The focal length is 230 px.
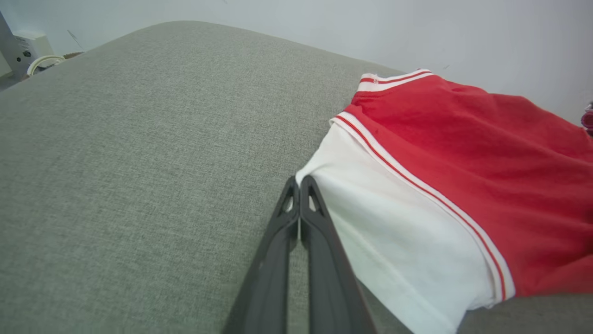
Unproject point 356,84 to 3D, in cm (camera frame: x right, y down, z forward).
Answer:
(7.3, -9.0, 26.6)

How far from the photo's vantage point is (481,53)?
498 mm

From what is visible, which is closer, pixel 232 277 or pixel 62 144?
pixel 232 277

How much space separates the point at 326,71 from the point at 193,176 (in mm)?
208

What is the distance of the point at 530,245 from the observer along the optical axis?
128 millimetres

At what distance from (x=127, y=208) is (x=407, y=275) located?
0.156 metres

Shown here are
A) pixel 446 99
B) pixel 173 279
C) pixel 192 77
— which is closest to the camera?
pixel 173 279

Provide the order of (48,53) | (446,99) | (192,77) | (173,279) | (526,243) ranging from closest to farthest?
(173,279), (526,243), (446,99), (192,77), (48,53)

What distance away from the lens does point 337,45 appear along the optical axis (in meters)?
0.523

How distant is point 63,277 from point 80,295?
14 mm

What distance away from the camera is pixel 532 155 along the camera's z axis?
0.538 ft

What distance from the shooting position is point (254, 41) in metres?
0.326

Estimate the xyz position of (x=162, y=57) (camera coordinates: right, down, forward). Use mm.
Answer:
(-145, -114, 244)

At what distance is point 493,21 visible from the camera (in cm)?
45.5

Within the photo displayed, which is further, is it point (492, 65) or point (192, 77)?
point (492, 65)

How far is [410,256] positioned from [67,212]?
0.609ft

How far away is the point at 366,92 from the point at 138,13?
61.8cm

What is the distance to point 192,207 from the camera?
13.3 centimetres

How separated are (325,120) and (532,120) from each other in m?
0.177

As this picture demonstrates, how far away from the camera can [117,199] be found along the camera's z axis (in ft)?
0.421

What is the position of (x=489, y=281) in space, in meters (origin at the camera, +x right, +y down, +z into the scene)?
(0.103, 0.063, 0.113)

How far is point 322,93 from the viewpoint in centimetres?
23.5

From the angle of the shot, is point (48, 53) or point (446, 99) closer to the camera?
point (446, 99)
